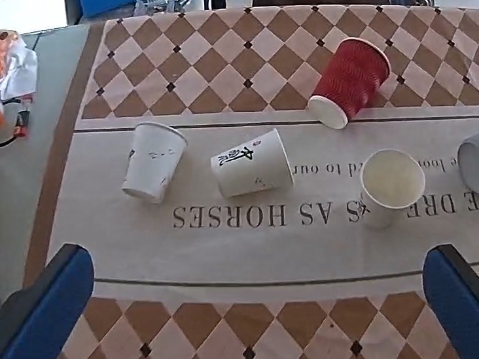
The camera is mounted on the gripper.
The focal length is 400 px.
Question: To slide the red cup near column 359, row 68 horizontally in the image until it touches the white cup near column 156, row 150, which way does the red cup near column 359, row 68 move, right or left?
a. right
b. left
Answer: b

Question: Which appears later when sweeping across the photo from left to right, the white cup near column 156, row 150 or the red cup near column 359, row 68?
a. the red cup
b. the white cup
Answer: a

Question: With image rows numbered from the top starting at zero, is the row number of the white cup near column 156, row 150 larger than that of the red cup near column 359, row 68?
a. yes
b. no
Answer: a

